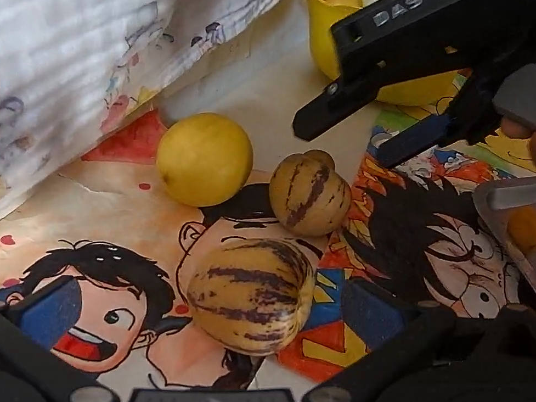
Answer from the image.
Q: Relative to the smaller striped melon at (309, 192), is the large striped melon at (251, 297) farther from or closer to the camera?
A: closer
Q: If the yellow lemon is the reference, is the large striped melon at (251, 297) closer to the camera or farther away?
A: closer
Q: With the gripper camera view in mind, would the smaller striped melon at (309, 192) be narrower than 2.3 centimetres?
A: No.
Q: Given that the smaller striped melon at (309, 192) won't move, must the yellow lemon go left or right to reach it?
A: right
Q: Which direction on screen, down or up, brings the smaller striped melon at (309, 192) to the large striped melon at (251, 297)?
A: down
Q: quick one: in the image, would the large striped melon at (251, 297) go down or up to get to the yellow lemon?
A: up
